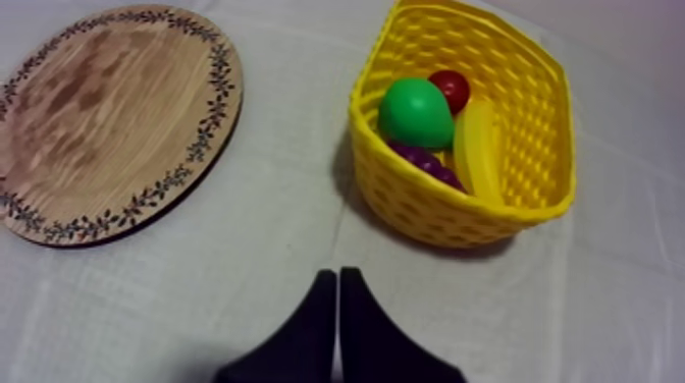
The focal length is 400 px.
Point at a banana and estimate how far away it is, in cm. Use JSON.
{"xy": [477, 148], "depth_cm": 35.0}
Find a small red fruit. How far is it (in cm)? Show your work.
Location: (450, 90)
Endpoints: (441, 70), (465, 105)
Size in the image = sqrt((465 - 441)^2 + (105 - 70)^2) = 42 px
Real size ≈ 4.1 cm
Depth = focal length * real size / size in the image = 400 * 4.1 / 42 = 39.0 cm
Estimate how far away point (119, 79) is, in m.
0.34
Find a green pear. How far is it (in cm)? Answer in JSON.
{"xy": [414, 113], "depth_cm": 32.6}
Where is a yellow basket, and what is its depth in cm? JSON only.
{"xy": [428, 209], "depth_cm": 26.2}
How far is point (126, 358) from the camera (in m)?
0.24
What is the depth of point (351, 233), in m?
0.32
